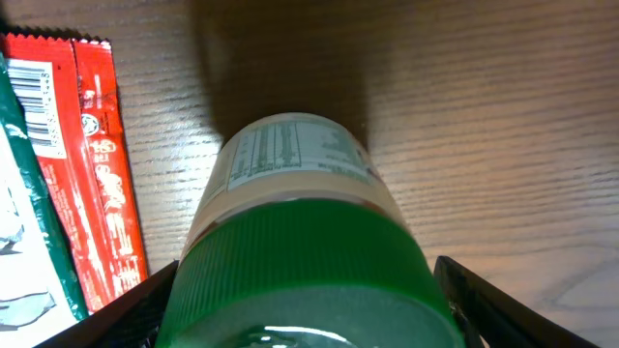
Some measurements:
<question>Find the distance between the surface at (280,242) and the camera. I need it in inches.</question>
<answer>approx. 2.4 inches</answer>
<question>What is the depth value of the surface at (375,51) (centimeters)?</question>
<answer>approx. 11.4 centimeters</answer>
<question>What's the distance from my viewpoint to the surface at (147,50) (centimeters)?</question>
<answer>approx. 10.8 centimeters</answer>
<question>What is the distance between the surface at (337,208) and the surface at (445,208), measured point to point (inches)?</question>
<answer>approx. 4.1 inches</answer>
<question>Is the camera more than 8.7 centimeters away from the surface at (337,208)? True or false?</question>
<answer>false</answer>
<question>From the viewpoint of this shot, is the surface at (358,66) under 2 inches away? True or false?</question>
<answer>false</answer>
